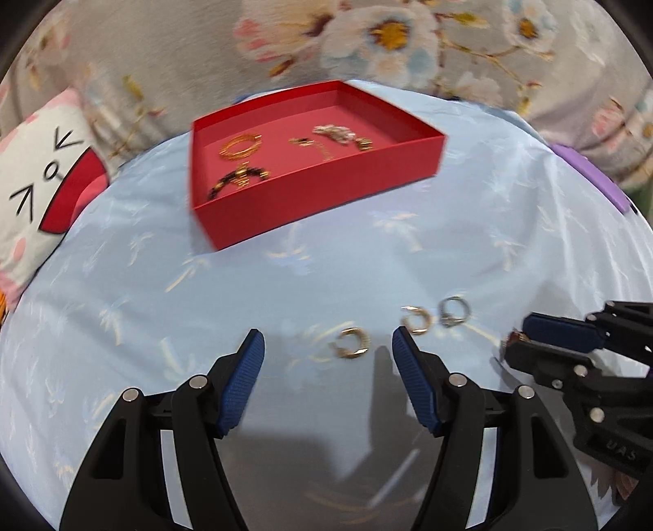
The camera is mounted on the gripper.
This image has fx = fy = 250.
Q: I need to know if the spot at pixel (292, 413) is closer than 9cm to the camera. Format: JSON
A: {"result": false}
Q: what depth is the spot at pixel (351, 304) at
Report lengths in cm. No need to be exact. Format: JSON
A: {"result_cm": 16}
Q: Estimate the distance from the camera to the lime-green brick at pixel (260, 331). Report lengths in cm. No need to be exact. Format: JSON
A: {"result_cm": null}
Q: Can you see the red box? Format: JSON
A: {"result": true}
